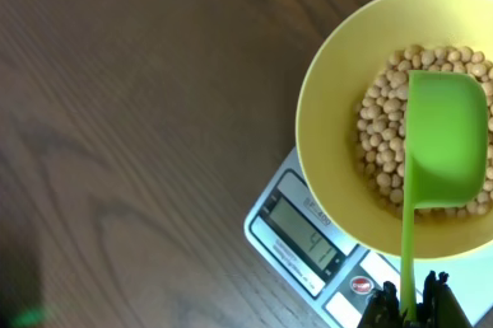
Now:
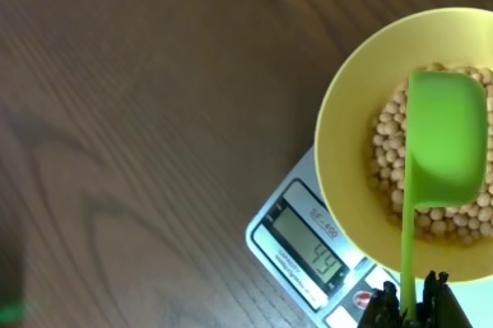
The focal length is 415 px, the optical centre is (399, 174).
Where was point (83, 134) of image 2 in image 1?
[87, 139]
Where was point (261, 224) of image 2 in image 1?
[258, 216]
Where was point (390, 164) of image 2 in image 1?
[374, 148]
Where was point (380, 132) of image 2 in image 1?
[363, 117]
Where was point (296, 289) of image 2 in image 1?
[294, 277]
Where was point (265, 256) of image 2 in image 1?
[264, 247]
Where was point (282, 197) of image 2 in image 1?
[276, 188]
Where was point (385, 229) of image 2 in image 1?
[375, 213]
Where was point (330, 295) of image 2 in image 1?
[328, 282]
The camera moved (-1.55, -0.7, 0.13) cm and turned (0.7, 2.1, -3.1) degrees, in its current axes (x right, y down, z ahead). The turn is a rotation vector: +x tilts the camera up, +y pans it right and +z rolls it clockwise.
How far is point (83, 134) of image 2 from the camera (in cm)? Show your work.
In image 1: (87, 139)
Lens distortion: small
With the camera's turn undone = (87, 139) rotated by (-0.7, -2.1, 3.1) degrees = (65, 125)
Shift in x = 65 - 83 = -18 px
Pixels from centre = 65 - 399 = -334 px
Depth = (focal length * move right - pixels from centre * move ahead) / shift = (415 * (-1.55) - (-334) * 0.13) / (-18) = (-643.25 - (-43.42)) / (-18) = -599.83 / (-18) = 33.3 cm
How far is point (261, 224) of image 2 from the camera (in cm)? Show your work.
In image 1: (258, 216)
Lens distortion: small
With the camera's turn undone = (258, 216) rotated by (-0.7, -2.1, 3.1) degrees = (238, 214)
Shift in x = 238 - 261 = -23 px
Pixels from centre = 238 - 399 = -161 px
Depth = (focal length * move right - pixels from centre * move ahead) / shift = (415 * (-1.55) - (-161) * 0.13) / (-23) = (-643.25 - (-20.93)) / (-23) = -622.32 / (-23) = 27.1 cm
